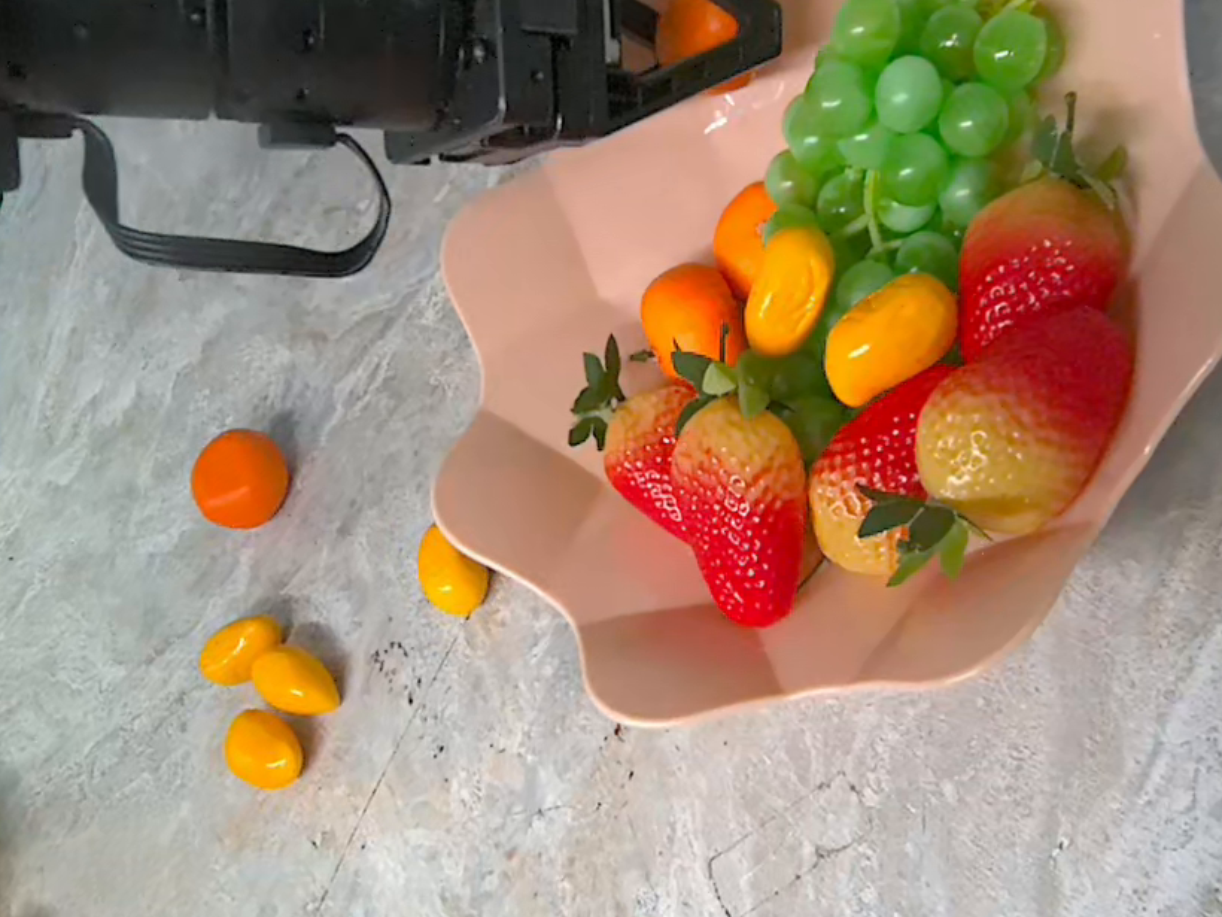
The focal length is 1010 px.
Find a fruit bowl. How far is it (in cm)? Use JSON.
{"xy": [559, 246], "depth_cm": 36.7}
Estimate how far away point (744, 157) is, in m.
0.365
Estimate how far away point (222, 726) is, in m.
0.445
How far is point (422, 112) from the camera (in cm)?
26.1
